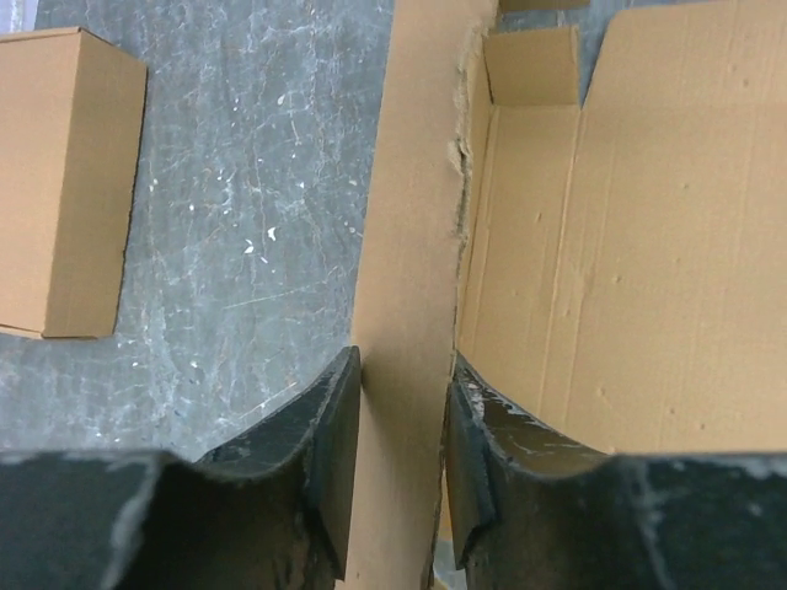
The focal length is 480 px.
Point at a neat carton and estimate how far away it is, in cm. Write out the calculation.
Location: (71, 91)
Edge pixels: (73, 28), (73, 336)
Span in the image = 336 - 28 = 308 px
True span ≈ 25.7 cm
Distance = focal length · true span / span in the image = 480 · 25.7 / 308 = 40.1 cm
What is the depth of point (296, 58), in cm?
39.1
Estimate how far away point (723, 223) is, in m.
0.28
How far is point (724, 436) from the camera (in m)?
0.27
